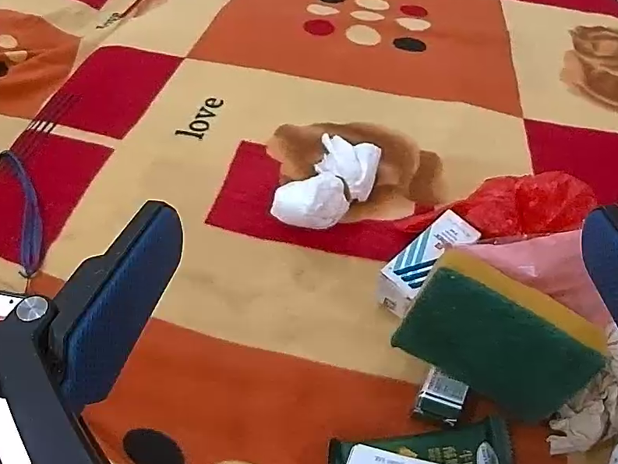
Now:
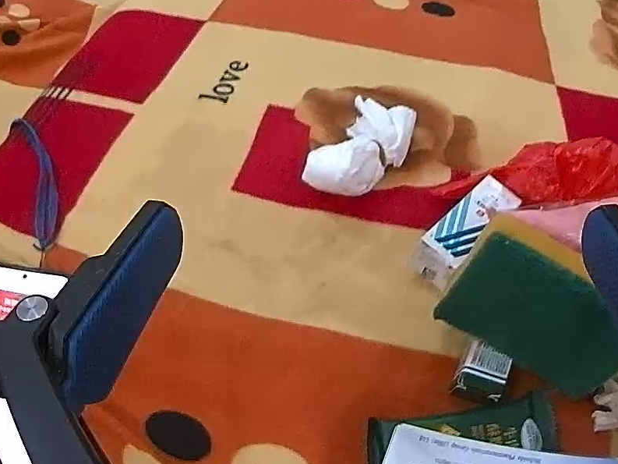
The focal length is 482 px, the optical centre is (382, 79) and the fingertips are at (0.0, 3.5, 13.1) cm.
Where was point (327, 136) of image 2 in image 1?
[297, 171]
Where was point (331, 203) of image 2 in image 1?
[299, 236]
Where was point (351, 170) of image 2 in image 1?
[316, 205]
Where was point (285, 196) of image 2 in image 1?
[256, 230]
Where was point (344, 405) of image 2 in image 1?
[310, 426]
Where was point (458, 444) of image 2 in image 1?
out of view
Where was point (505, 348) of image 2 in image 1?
[461, 375]
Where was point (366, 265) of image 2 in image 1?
[332, 295]
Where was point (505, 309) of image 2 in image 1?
[460, 338]
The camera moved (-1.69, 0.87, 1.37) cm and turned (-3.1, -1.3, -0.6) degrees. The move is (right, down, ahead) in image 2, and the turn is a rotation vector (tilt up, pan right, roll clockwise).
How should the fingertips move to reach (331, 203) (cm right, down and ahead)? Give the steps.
In image 1: (299, 236)
Lens distortion: too large to triangulate
Estimated depth ≈ 30.4 cm
Right of the camera ≈ -3.3 cm
Down from the camera ≈ 8.0 cm
Offset = (right, down, depth) - fingertips = (-3.3, 8.0, 30.4) - (0.0, 3.5, 13.1) = (-3.3, 4.5, 17.3) cm
Is that point where the fingertips would close? no
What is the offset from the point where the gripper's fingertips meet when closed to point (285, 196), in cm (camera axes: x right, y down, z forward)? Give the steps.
In image 1: (256, 230)
Lens distortion: too large to triangulate
Estimated depth ≈ 30.3 cm
Right of the camera ≈ -6.3 cm
Down from the camera ≈ 7.7 cm
Offset = (right, down, depth) - fingertips = (-6.3, 7.7, 30.3) - (0.0, 3.5, 13.1) = (-6.3, 4.2, 17.2) cm
Is that point where the fingertips would close? no
